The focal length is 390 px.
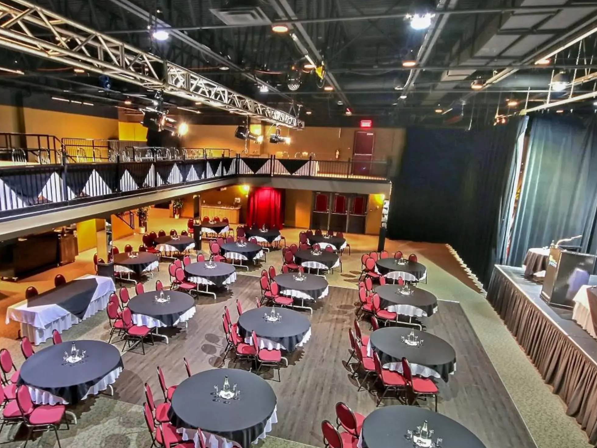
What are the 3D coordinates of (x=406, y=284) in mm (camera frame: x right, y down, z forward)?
(3325, 1937, 12759)

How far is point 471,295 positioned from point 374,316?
5601mm

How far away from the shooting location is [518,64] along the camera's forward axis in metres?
8.10

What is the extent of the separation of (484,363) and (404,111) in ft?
46.7

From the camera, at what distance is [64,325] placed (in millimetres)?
9414

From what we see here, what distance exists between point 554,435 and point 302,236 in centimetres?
1120

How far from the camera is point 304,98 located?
59.3 ft

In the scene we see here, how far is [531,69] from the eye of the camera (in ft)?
36.7

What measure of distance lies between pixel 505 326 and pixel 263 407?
897 cm

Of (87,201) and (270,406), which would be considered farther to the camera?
(87,201)

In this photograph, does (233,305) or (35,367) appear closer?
(35,367)

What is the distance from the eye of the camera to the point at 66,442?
584 centimetres

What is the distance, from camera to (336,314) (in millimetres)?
11896

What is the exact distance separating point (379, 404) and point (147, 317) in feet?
18.4

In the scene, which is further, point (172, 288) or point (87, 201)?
point (172, 288)

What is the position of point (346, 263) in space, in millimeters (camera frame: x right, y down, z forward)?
(1980, 1749, 17224)

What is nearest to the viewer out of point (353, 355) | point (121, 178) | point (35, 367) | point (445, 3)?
point (445, 3)

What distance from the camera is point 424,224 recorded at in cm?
2267

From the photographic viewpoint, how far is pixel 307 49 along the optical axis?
7.67 metres

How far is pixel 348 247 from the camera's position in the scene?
19.6 meters

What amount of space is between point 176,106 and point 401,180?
1276 cm

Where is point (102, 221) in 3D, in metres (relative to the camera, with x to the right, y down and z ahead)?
(-10.09, -0.11, 19.23)

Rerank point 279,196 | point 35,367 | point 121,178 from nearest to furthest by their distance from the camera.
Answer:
point 35,367, point 121,178, point 279,196
